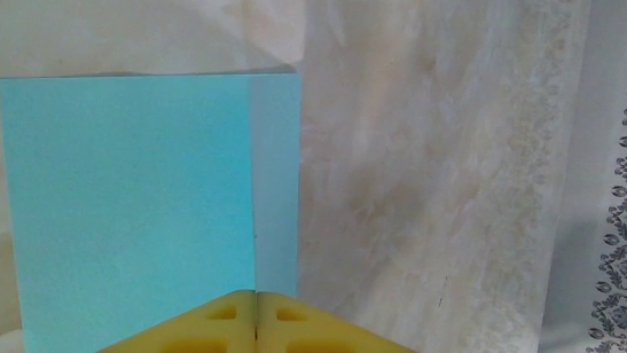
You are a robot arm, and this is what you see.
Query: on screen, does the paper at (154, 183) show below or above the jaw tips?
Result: above
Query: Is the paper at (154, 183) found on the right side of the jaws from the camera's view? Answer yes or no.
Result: no
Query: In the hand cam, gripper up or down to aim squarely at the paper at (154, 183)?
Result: up
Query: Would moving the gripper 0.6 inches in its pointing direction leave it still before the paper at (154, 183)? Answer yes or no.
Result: yes
